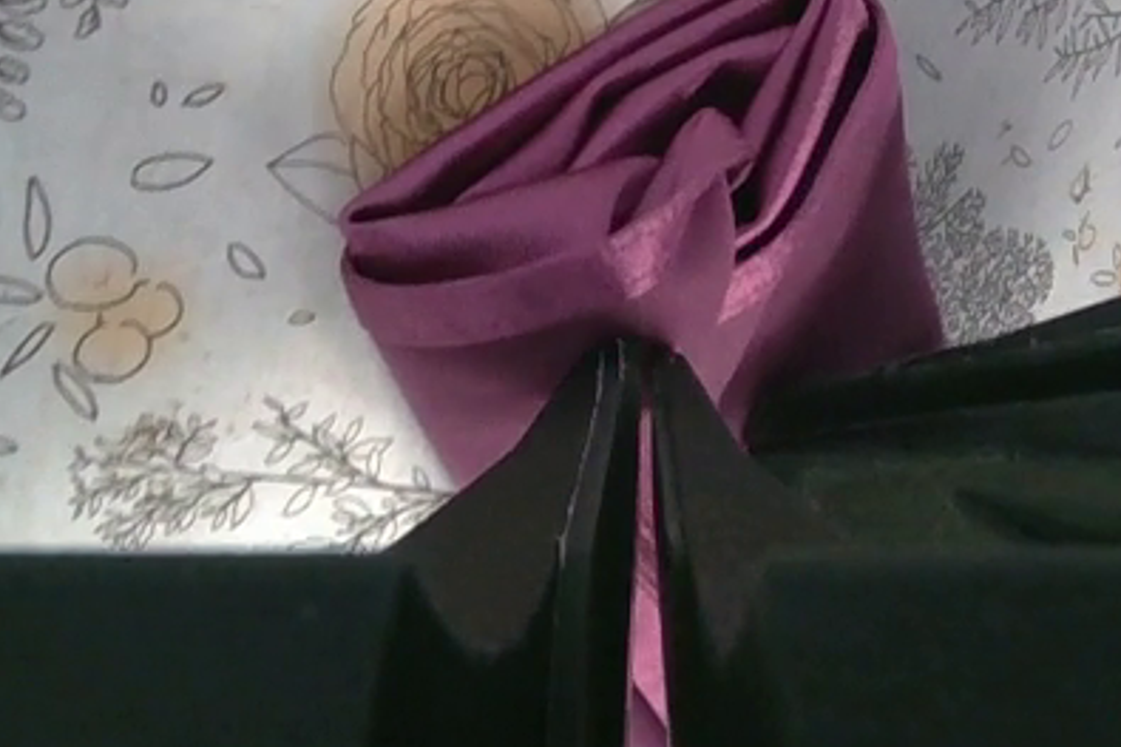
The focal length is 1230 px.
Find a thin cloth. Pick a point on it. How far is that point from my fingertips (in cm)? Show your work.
Where the fingertips would meet: at (634, 366), depth ≈ 14.9 cm
Thin cloth: at (668, 200), depth ≈ 14.2 cm
Ahead = object depth − fingertip depth = 14.2 − 14.9 = -0.7 cm
Right of the fingertips ≈ 0.4 cm
Down from the fingertips ≈ -2.0 cm
Straight-line distance = √(ahead² + right² + down²) = √((-0.7)² + 0.4² + (-2.0)²) = 2.2 cm
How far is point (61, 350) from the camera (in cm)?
13.7
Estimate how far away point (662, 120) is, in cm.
16.1
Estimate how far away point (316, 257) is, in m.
0.152
